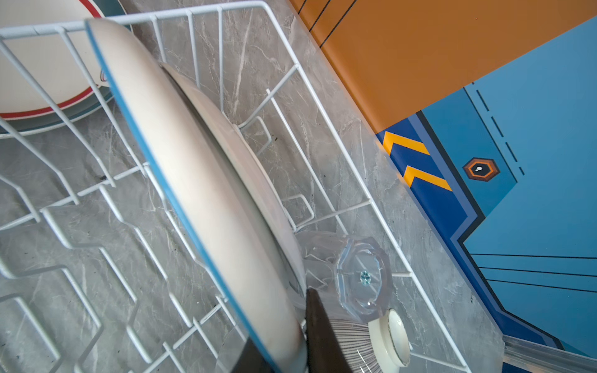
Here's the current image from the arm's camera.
what is distance of pixel (61, 33) to the camera
In centimeters, please. Format: JSON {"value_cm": 11.7}
what is distance of pixel (310, 351) to the camera
In centimeters, please. Format: JSON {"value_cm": 6.4}
what is distance of pixel (253, 74) to the camera
In centimeters, please. Format: JSON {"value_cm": 31.0}
what is distance of pixel (446, 91) to the camera
In centimeters, please. Format: JSON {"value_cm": 33.1}
what is distance of pixel (539, 84) to the camera
In centimeters, please. Format: JSON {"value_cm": 26.6}
what is distance of pixel (496, 81) to the camera
In centimeters, please. Format: JSON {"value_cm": 28.9}
distance camera pixel (323, 93)
In centimeters, please. Format: JSON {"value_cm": 37.2}
Kindly provide the distance between pixel (446, 91) and pixel (61, 33). In centimeters, please. Format: JSON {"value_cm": 43.5}
